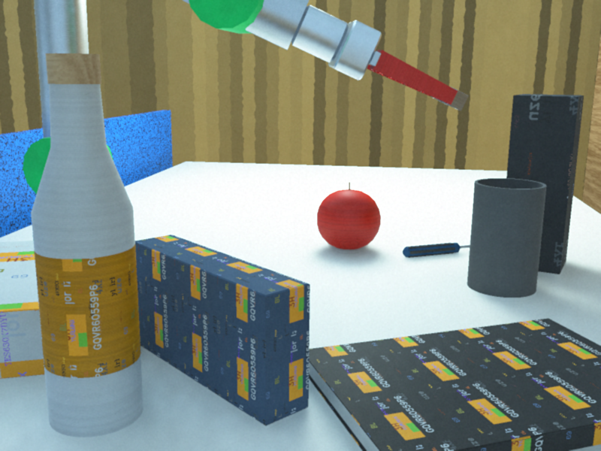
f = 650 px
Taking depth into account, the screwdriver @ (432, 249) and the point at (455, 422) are 42.9 centimeters apart.
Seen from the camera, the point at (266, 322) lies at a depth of 40.1 centimeters.
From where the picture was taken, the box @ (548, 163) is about 72.6 centimeters away.
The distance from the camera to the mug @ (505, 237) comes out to 65.1 centimeters.
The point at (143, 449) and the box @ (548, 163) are 54.1 centimeters apart.
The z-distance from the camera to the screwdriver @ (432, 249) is 80.9 centimeters.
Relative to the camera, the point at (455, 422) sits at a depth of 39.5 centimeters.
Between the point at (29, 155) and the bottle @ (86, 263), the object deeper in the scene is the point at (29, 155).
